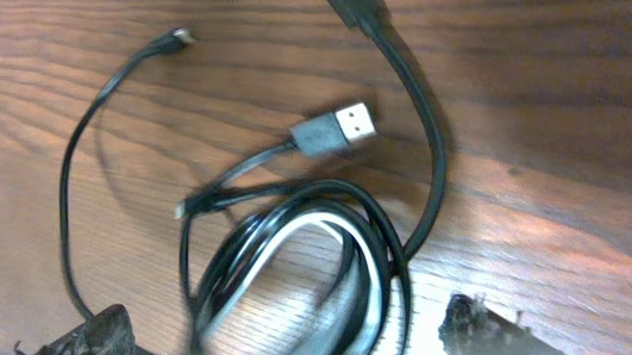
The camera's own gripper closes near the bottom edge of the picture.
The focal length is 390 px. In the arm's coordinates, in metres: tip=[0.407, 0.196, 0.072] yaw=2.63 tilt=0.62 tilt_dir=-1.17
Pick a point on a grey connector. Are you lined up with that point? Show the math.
Grey connector: at (324, 135)
Where the gripper would land if it went straight down: (352, 285)
Gap right in the picture ≈ -0.017 m
Gap up in the picture ≈ 0.057 m
Picture right, in the arm's axes = (cos(yaw), sin(yaw)) = (cos(2.63), sin(2.63)) = (-0.872, 0.490)
Picture up, in the arm's axes = (-sin(yaw), cos(yaw)) = (-0.490, -0.872)
Move = gap right × picture right + gap up × picture up = -0.017 × (-0.872, 0.490) + 0.057 × (-0.490, -0.872) = (-0.013, -0.058) m
Goal = tip + move = (0.407, 0.196) + (-0.013, -0.058) = (0.394, 0.138) m
Length of the move = √((-0.013)² + (-0.058)²) = 0.059 m
Lined up (within 0.02 m)? 0.059 ≥ 0.02, so no
